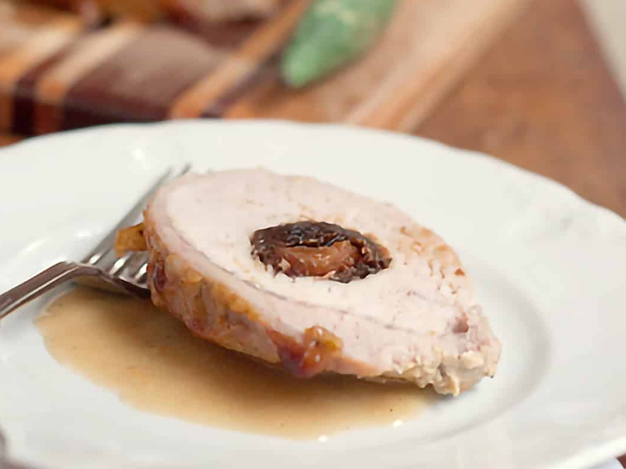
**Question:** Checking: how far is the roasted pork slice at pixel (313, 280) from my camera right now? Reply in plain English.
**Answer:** The scene depth at the roasted pork slice at pixel (313, 280) is 55.5cm.

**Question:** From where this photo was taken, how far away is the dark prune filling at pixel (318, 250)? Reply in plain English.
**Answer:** The camera is separated from the dark prune filling at pixel (318, 250) by 56.1cm.

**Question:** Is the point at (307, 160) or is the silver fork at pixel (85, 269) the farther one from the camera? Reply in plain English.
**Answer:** Of the point at (307, 160) and the silver fork at pixel (85, 269), the more distant from the viewpoint is the point at (307, 160).

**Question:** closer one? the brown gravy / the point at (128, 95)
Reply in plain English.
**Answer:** Out of the brown gravy and the point at (128, 95), closest to the camera is the brown gravy.

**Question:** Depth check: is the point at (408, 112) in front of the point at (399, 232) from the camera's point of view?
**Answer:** no

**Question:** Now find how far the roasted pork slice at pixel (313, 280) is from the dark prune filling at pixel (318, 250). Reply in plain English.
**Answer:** The real-world distance between the dark prune filling at pixel (318, 250) and the roasted pork slice at pixel (313, 280) is approximately 1.2cm.

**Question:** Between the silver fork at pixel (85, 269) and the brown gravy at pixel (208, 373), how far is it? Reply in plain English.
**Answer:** The distance of the brown gravy at pixel (208, 373) from the silver fork at pixel (85, 269) is about 5.8cm.

